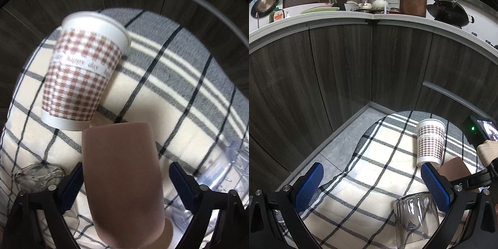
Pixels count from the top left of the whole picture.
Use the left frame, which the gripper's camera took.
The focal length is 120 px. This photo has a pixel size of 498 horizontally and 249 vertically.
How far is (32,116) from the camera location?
0.142m

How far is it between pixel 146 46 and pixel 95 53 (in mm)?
93

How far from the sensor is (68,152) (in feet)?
0.463

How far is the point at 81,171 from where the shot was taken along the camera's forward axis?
0.098m

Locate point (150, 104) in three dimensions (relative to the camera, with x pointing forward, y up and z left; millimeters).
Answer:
(135, 24, -30)

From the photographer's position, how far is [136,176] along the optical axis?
0.075m

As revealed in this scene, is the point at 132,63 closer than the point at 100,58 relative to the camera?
No

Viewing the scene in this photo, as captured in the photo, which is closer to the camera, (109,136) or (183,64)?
(109,136)

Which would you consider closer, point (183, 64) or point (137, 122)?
point (137, 122)

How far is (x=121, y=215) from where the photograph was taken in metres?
0.067

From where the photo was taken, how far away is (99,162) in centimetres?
7.7

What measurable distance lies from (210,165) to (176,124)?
0.281 feet

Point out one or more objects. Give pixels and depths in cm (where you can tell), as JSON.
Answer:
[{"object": "clear plastic bottle", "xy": [236, 172]}, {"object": "brown cup", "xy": [123, 178], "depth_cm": 7.4}]

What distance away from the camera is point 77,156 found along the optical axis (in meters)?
0.141

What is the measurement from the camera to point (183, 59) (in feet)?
0.428

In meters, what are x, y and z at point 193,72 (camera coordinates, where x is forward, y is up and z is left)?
(0.130, 0.073, -0.092)

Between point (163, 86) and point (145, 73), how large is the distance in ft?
0.088

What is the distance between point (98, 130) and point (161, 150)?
87 mm
